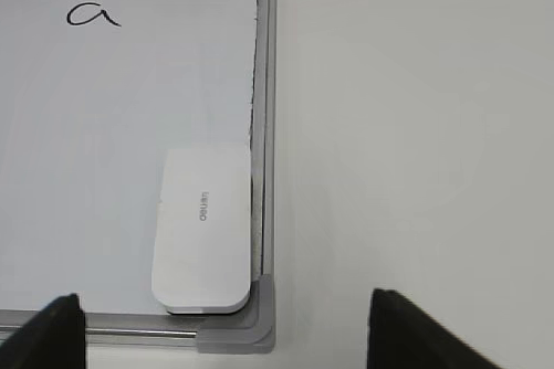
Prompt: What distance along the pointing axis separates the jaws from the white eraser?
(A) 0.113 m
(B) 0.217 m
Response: B

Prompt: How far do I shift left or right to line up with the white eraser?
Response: 0.010 m to the left.

